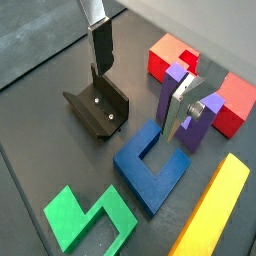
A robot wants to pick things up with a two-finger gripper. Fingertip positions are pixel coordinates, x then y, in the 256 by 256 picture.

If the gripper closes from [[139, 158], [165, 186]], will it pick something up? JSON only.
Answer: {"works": false, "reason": "too_narrow"}

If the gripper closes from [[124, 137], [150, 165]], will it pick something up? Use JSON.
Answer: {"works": true}

